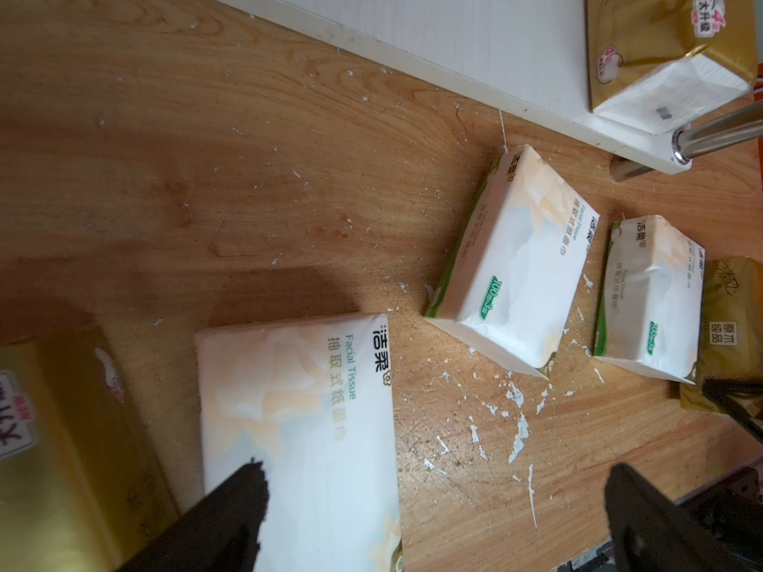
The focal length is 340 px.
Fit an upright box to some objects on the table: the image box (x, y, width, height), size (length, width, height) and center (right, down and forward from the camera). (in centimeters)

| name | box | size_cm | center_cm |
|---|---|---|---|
| white tissue pack | [425, 145, 174, 233] | [13.0, 8.5, 5.6] | [9.3, -1.4, 24.6] |

